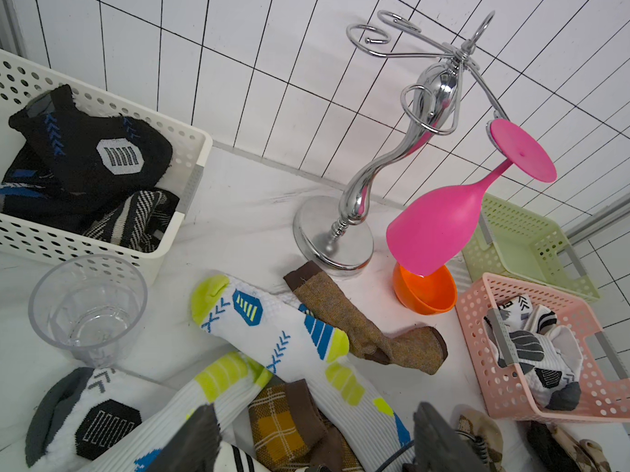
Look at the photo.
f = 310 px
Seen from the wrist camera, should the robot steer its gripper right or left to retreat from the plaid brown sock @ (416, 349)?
left
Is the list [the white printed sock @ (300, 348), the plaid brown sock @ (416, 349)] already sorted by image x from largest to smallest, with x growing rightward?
no
